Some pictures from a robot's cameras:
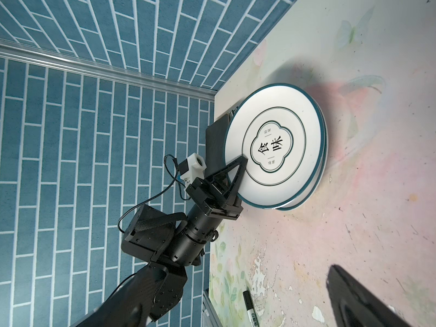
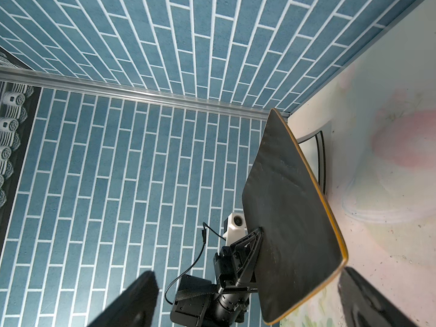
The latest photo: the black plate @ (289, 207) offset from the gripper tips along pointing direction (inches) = 5.0
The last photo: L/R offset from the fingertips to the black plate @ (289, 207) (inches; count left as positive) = -2.1
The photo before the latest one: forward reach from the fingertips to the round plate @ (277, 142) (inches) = 7.9
